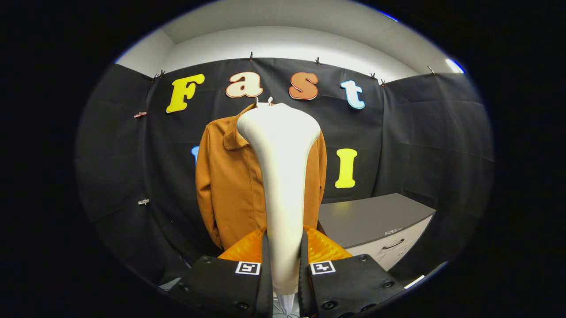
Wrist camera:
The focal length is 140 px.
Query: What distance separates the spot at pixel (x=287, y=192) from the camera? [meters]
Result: 0.110 m
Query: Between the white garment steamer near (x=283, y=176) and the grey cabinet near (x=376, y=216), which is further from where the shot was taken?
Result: the grey cabinet
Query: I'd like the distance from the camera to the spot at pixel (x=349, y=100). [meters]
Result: 0.885 m
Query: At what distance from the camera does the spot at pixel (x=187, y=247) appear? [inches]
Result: 30.9 in
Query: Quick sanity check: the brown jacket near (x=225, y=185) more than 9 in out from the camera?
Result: yes
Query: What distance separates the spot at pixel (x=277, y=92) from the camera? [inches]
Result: 32.0 in
